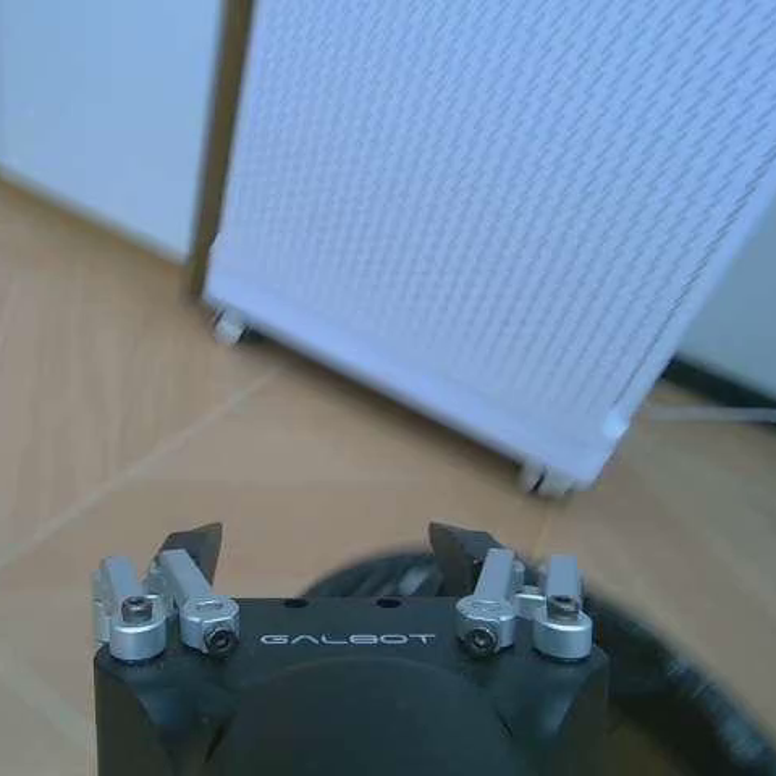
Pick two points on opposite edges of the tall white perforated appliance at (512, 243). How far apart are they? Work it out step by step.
Actual size ≈ 57.5 cm
Edge pixels: (215, 243), (741, 243)
Size in the image = 741 − 215 = 526 px
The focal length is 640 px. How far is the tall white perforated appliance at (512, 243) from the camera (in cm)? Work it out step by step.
Depth = focal length × actual size ÷ size in the image = 640 × 57.5 ÷ 526 = 70.0 cm
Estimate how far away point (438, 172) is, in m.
0.652
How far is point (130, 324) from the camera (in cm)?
88.8
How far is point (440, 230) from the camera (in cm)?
67.7
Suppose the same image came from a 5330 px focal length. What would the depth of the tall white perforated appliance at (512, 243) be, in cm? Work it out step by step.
Depth = focal length × actual size ÷ size in the image = 5330 × 57.5 ÷ 526 = 582.7 cm
